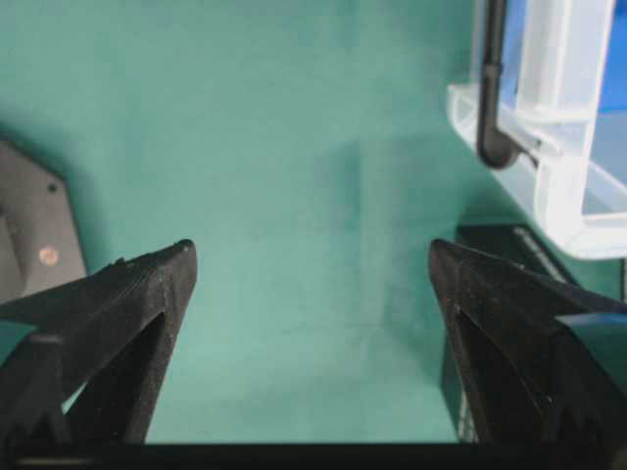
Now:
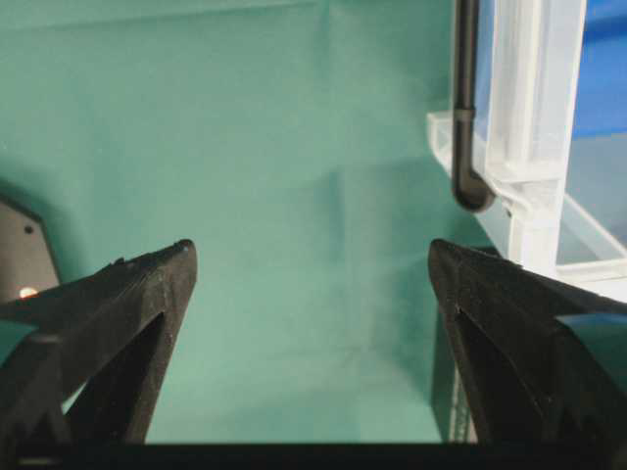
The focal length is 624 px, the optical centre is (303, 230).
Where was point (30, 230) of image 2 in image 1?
[54, 189]
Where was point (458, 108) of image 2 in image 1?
[486, 63]
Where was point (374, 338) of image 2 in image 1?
[387, 314]
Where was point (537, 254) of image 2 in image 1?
[564, 199]
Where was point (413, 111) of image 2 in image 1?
[434, 85]
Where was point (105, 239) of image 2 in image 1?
[125, 203]
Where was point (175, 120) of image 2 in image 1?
[200, 85]
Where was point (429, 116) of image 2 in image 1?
[450, 87]
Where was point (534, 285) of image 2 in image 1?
on the gripper
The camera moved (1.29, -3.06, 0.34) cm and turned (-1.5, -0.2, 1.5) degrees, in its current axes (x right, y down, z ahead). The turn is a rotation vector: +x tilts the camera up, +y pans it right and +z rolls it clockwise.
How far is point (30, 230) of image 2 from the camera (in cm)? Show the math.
Same point in image 1: (54, 189)
Lens distortion: small
With the camera's turn undone = (54, 189) rotated by (1.5, 0.2, -1.5) degrees = (55, 179)
Shift in y = 179 − 230 = -51 px
Pixels from centre = 179 − 230 = -51 px
Depth = (focal length × move down − pixels from centre × move ahead) ÷ shift = (624 × (-3.06) − (-51) × 0.34) ÷ (-51) = (-1909.44 − (-17.34)) ÷ (-51) = -1892.1 ÷ (-51) = 37.1 cm
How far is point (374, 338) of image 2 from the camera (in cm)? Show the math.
Same point in image 1: (387, 314)
Lens distortion: small
With the camera's turn undone = (387, 314) rotated by (1.5, 0.2, -1.5) degrees = (391, 295)
Shift in y = 295 − 338 = -43 px
Pixels from centre = 295 − 230 = 65 px
Depth = (focal length × move down − pixels from centre × move ahead) ÷ shift = (624 × (-3.06) − 65 × 0.34) ÷ (-43) = (-1909.44 − 22.1) ÷ (-43) = -1931.54 ÷ (-43) = 44.9 cm
